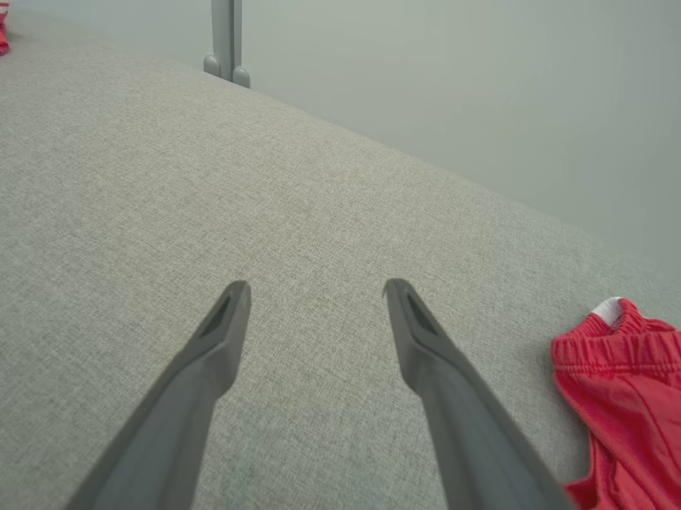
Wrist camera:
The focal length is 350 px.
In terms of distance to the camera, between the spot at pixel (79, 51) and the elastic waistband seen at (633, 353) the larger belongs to the spot at pixel (79, 51).
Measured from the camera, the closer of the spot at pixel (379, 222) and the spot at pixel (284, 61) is the spot at pixel (379, 222).
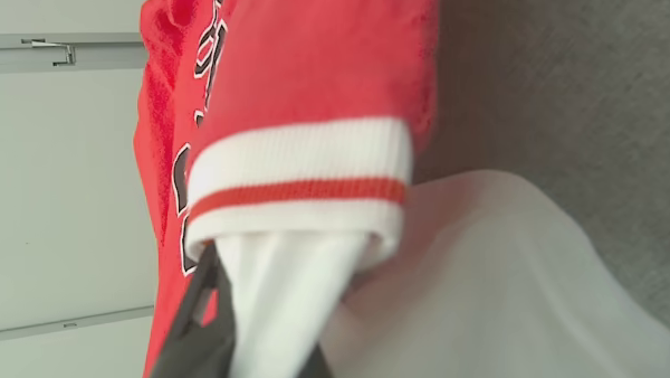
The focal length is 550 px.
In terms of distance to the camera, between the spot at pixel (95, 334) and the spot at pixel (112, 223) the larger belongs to the spot at pixel (95, 334).
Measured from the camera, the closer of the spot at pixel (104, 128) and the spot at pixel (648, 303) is the spot at pixel (648, 303).
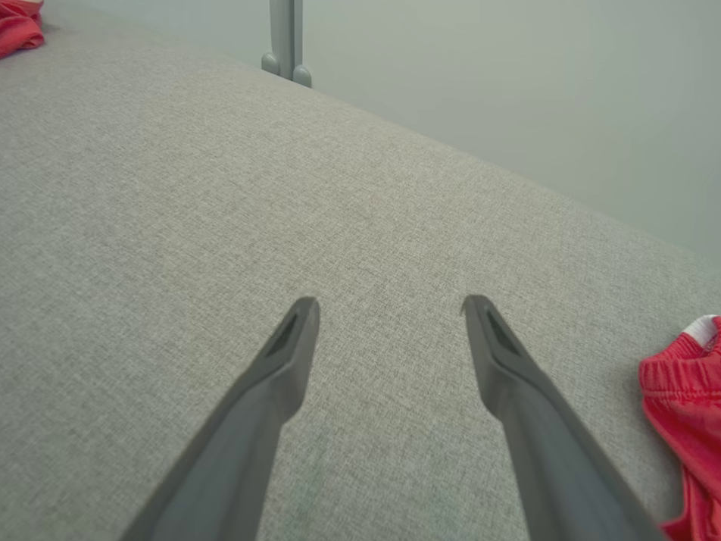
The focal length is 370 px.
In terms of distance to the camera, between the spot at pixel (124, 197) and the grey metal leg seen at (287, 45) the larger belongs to the grey metal leg seen at (287, 45).
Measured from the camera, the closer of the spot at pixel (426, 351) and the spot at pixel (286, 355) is the spot at pixel (286, 355).
